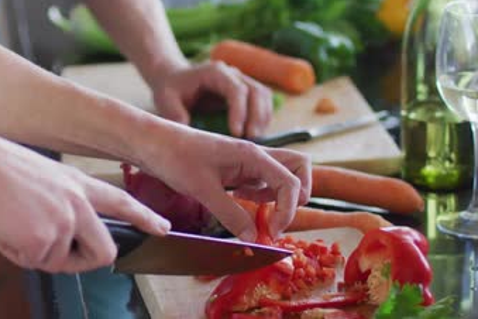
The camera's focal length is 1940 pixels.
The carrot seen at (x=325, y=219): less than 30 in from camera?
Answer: no
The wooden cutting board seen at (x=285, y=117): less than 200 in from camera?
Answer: yes
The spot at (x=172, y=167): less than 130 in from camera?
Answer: yes
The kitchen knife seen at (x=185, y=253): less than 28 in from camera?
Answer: no
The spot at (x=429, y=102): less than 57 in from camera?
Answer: no
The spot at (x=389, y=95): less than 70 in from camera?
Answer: no
